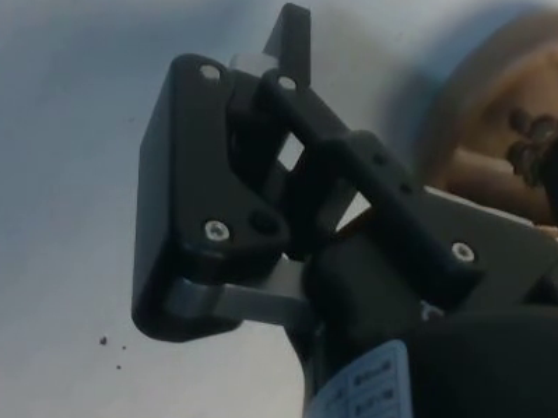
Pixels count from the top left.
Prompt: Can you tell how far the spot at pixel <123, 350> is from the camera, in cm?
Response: It's roughly 35.5 centimetres from the lens.

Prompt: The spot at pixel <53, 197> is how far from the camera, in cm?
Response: Roughly 30.3 centimetres from the viewpoint.

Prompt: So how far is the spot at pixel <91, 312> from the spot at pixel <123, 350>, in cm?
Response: I'd say 2.5 centimetres.

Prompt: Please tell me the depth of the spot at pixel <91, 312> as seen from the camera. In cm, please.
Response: Estimated at 34.0 centimetres.

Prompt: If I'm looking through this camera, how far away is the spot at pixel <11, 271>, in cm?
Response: It's 32.5 centimetres away.

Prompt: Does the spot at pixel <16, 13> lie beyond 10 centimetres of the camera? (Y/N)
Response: Y

